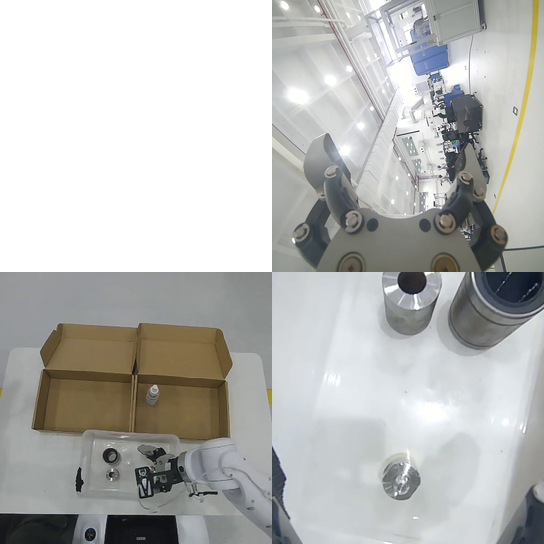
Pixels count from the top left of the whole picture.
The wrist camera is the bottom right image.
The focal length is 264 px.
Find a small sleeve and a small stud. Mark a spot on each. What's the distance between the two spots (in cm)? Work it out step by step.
Small sleeve: pixel (410, 294), depth: about 17.5 cm
Small stud: pixel (401, 480), depth: about 16.8 cm
Offset across the image: about 12.4 cm
Depth offset = 17.5 - 16.8 = 0.7 cm
Straight-line distance = sqrt(offset across the image^2 + depth offset^2) = sqrt(12.4^2 + 0.7^2) = 12.4 cm
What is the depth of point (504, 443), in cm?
21.9
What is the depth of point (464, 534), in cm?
21.8
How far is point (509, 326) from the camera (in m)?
0.16
